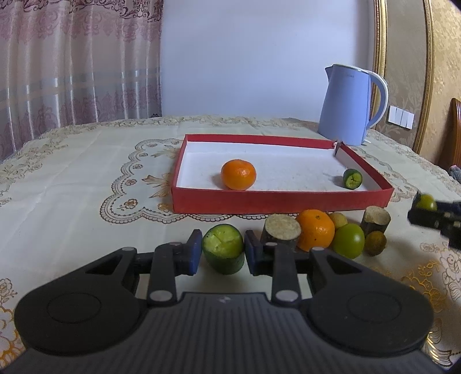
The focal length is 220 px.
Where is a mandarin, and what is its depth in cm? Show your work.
Location: (237, 173)
Edge pixels: (220, 174), (256, 174)
Apparent size = 256 − 220 = 36 px
Actual size ≈ 4.6 cm
Distance = focal length × actual size ÷ apparent size = 220 × 4.6 ÷ 36 = 28.1 cm
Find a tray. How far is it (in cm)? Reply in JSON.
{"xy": [298, 173], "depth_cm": 34.6}
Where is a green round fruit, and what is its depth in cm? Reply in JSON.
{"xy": [348, 243], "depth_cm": 17.4}
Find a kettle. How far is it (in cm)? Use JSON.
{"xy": [345, 121], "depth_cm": 52.6}
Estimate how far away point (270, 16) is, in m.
0.895
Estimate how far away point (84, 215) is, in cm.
21.6
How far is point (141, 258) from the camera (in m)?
0.092
